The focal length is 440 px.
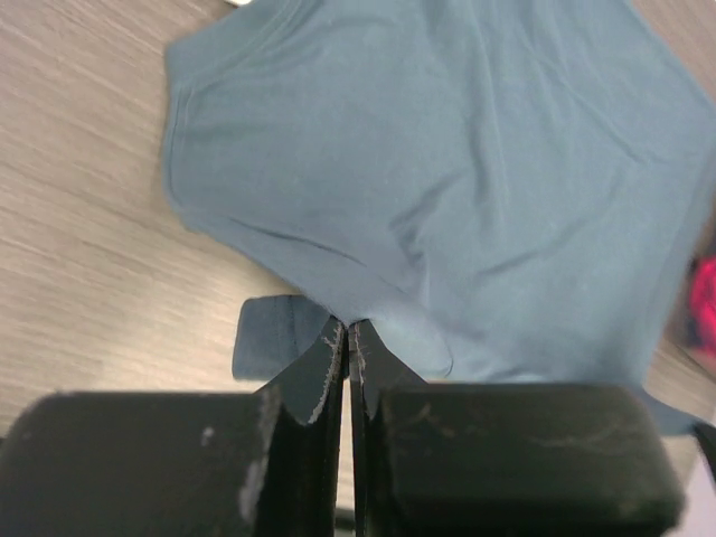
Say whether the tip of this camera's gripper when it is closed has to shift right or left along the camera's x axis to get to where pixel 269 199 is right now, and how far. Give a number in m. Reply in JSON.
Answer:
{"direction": "left", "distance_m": 0.064}

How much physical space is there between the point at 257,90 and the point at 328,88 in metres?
0.055

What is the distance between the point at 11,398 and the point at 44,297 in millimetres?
68

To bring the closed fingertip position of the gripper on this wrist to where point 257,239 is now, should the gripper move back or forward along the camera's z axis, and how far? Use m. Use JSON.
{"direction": "forward", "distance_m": 0.181}

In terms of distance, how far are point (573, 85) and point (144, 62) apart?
1.316ft

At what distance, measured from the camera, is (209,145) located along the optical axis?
30.7cm

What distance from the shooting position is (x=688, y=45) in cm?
52.7

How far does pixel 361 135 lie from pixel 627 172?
0.342 m

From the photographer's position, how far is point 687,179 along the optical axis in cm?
55.9

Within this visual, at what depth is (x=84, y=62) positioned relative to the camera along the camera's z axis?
0.883 feet

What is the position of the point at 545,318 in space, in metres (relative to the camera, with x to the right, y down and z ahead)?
(0.202, 0.051, 0.475)

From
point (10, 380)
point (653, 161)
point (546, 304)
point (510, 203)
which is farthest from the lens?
point (653, 161)

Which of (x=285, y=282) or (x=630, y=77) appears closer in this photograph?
(x=285, y=282)

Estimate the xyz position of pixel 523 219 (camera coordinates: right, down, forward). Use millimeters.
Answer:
(165, -51, 441)

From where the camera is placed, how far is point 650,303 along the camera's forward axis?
55.9 centimetres

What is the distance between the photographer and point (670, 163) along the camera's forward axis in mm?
539

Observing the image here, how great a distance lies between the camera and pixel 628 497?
0.098ft

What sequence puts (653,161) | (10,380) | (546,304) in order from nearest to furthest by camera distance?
(10,380)
(546,304)
(653,161)

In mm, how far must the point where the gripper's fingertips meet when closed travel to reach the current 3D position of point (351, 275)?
212

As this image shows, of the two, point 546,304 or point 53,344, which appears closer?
point 53,344

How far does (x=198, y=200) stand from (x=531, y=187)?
31.9 centimetres

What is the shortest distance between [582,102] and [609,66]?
5.8 cm

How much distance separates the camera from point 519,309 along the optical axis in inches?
17.93

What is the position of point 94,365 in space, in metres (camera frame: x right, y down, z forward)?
(-0.178, 0.064, 0.293)

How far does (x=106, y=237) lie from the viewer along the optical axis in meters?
0.287

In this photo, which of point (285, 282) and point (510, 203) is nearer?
point (285, 282)

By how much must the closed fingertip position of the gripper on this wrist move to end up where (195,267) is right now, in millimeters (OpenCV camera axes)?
(-114, -20, 165)
